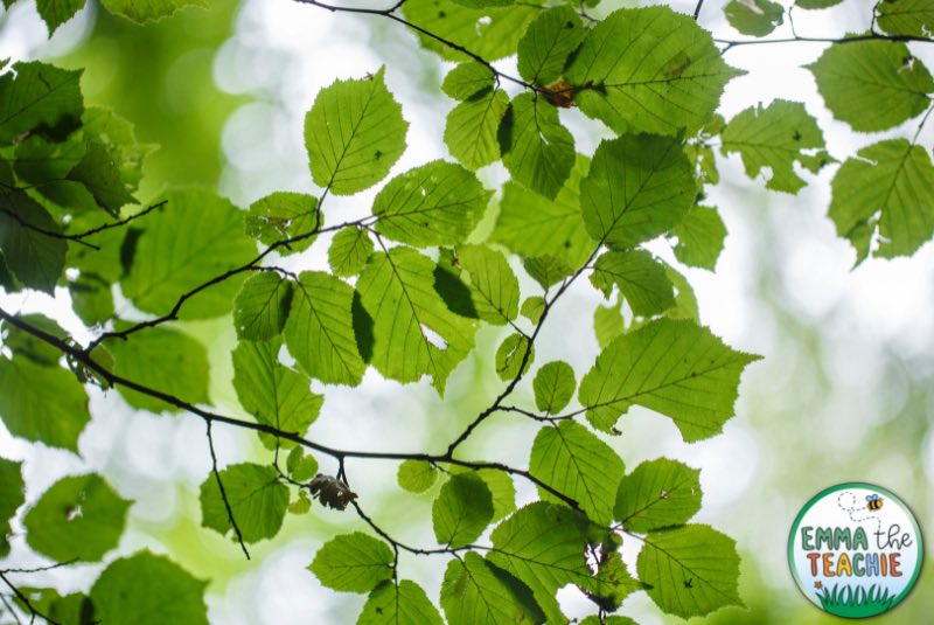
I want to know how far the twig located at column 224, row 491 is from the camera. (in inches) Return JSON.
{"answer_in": 19.0}
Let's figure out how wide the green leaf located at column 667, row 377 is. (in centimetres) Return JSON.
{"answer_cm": 5.7}
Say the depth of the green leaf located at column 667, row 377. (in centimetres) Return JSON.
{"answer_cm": 44.5}
